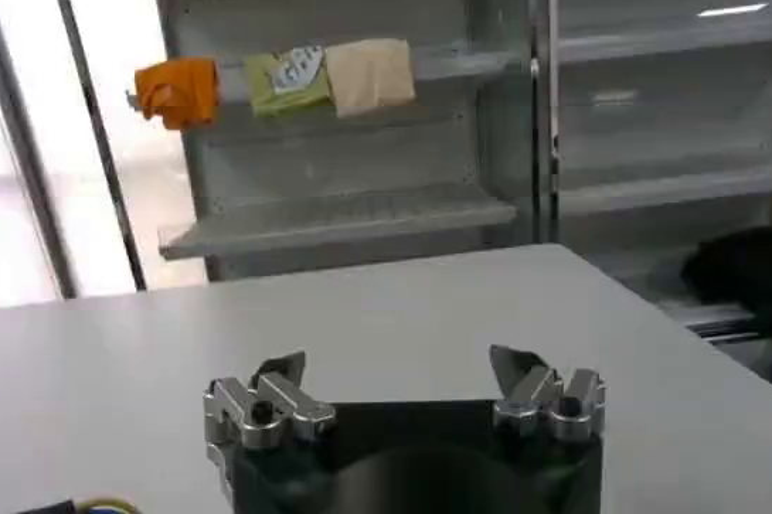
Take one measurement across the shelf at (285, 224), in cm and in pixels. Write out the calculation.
Actual span ~ 91.7 cm
Edge pixels: (162, 238), (502, 201)
Span in pixels = sqrt((502 - 162)**2 + (238 - 201)**2) = 342 px
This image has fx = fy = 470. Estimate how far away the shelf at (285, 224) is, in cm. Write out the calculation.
Distance from the camera = focal length * actual span / span in pixels = 470 * 91.7 / 342 = 126.0 cm
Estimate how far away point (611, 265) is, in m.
1.561
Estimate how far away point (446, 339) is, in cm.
42.4
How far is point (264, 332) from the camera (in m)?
0.481
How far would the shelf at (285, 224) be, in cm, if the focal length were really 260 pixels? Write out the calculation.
Distance from the camera = focal length * actual span / span in pixels = 260 * 91.7 / 342 = 69.7 cm
